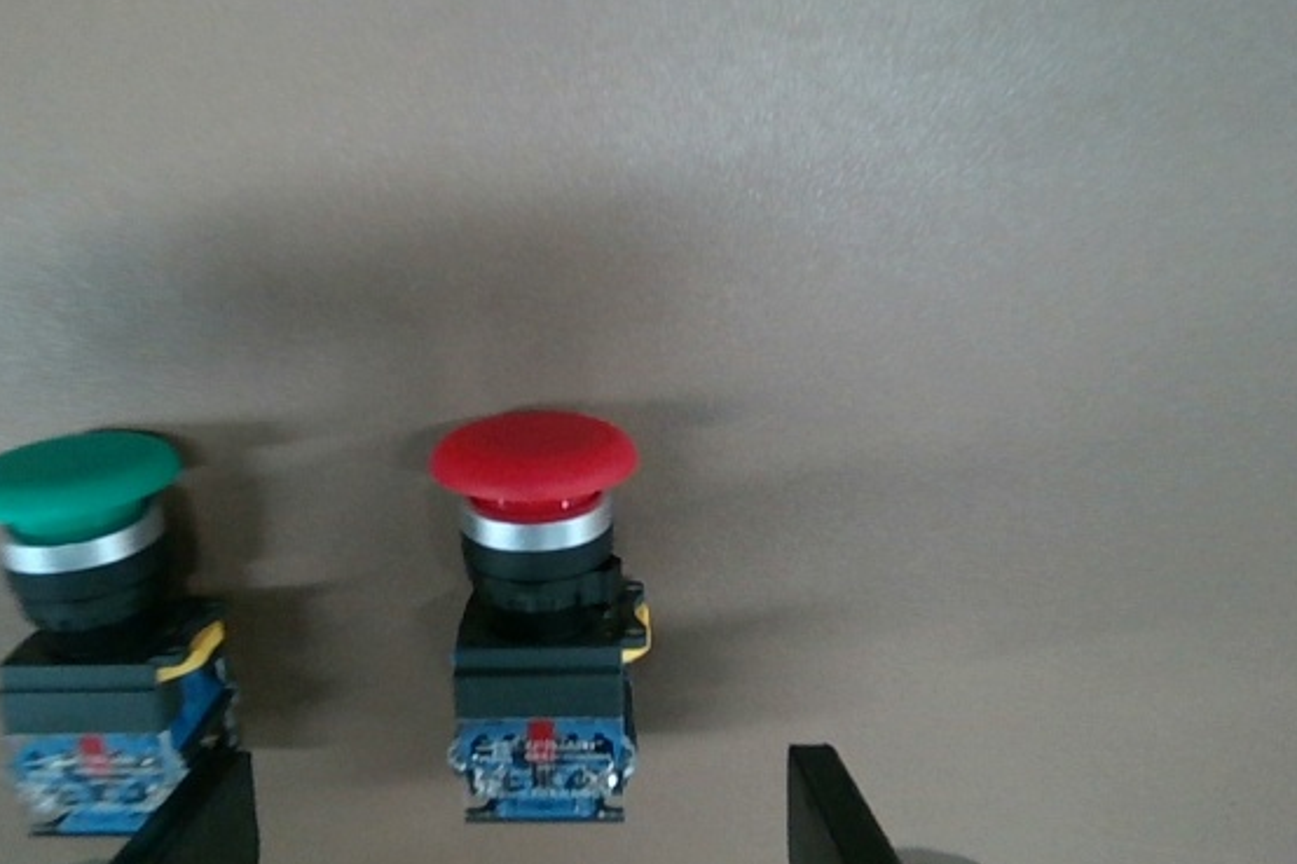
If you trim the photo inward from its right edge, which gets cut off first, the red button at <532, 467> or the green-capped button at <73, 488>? the red button
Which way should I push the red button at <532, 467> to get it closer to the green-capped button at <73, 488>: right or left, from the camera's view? left
